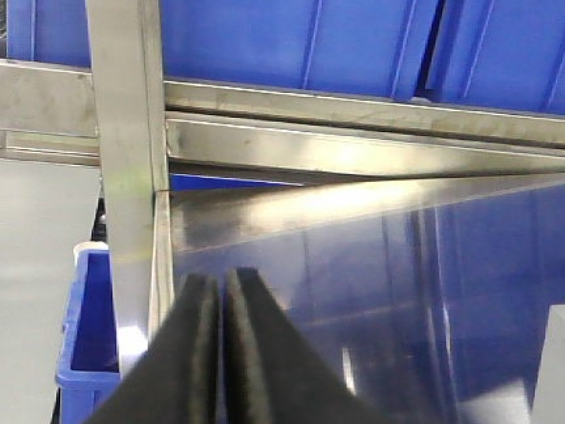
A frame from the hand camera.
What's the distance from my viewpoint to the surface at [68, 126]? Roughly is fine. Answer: It's about 63 centimeters away.
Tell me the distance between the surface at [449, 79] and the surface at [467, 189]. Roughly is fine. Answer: Approximately 15 centimeters.
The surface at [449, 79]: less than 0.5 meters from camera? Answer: no
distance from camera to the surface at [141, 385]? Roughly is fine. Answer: Roughly 8 centimeters.
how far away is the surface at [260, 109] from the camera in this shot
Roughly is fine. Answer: Approximately 66 centimeters.
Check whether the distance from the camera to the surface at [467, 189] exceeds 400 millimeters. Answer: yes
